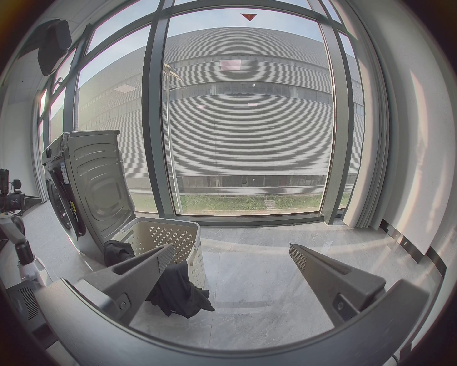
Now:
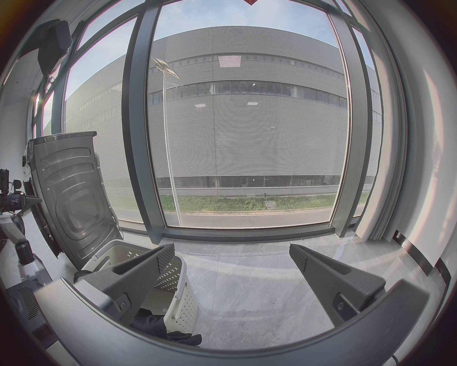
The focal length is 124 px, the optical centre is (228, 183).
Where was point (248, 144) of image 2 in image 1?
[245, 144]
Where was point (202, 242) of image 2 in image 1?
[207, 227]
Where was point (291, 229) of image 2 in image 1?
[284, 216]
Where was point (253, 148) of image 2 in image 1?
[249, 147]
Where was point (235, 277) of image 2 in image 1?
[235, 253]
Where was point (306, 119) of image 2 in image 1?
[294, 123]
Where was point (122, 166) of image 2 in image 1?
[138, 161]
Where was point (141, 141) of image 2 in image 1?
[157, 140]
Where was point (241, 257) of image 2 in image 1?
[241, 238]
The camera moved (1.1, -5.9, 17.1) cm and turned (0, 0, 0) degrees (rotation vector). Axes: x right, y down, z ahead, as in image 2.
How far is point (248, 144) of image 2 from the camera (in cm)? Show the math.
In image 1: (245, 144)
Lens distortion: small
Corrected for the turn = (245, 144) rotated by (0, 0, 0) degrees = (245, 144)
Shift in x = 245 − 248 = -3 px, too small to triangulate
Depth ≈ 71.7 cm
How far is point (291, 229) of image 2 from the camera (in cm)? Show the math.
In image 1: (284, 216)
Lens distortion: too large to triangulate
Depth ≈ 87.2 cm
